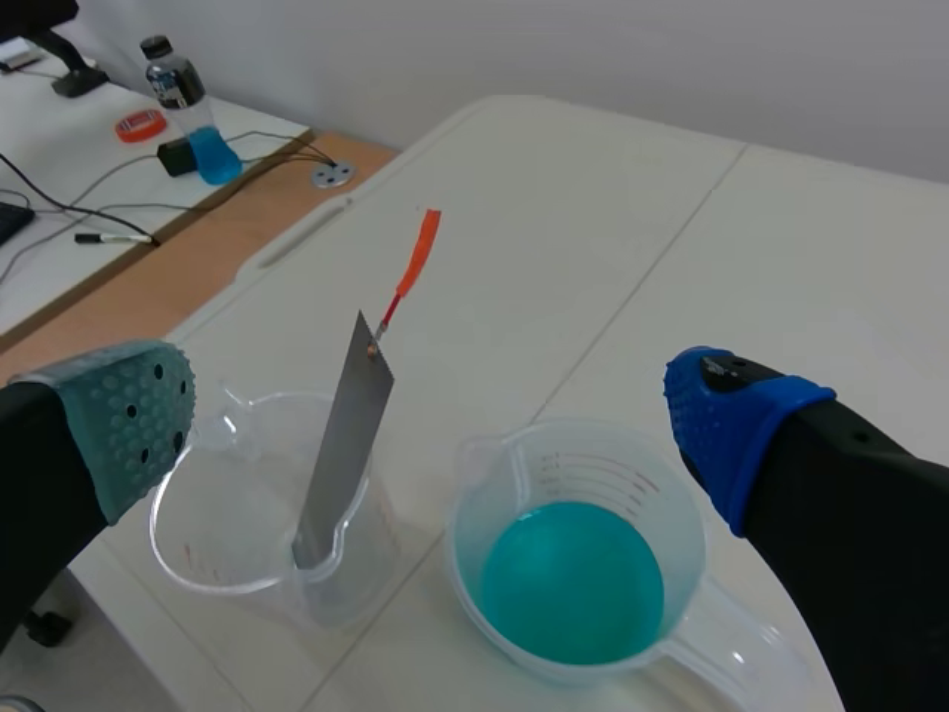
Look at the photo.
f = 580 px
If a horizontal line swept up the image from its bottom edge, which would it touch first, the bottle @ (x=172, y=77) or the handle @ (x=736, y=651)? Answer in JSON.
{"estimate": "the handle"}
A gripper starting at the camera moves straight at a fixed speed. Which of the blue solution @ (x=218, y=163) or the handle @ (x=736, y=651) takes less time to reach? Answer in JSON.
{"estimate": "the handle"}
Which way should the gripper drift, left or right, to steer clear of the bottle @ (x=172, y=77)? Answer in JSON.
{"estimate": "right"}
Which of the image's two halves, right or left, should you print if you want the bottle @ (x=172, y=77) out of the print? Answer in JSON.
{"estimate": "right"}
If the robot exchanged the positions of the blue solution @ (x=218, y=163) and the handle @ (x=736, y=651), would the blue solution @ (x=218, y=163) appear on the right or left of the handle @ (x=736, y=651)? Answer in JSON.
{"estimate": "right"}
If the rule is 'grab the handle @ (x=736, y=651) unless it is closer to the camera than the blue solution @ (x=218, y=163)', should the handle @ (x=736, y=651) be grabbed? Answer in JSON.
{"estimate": "no"}
